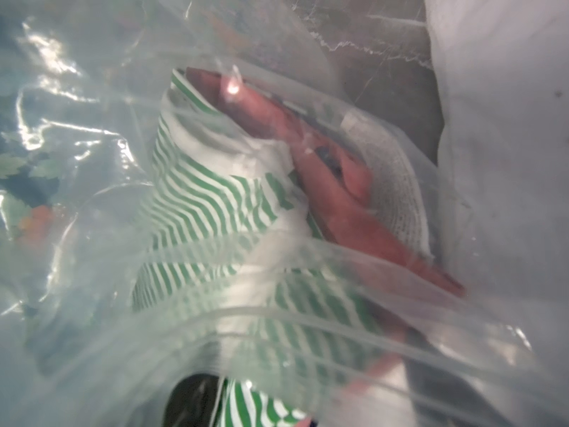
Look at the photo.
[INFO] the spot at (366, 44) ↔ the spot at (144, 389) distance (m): 0.182
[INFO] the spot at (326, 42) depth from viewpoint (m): 0.159
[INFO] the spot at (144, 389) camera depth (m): 0.076
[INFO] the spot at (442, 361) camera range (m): 0.076
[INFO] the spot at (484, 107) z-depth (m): 0.089
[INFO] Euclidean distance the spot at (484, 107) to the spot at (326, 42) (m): 0.111
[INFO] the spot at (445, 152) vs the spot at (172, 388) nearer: spot at (172, 388)
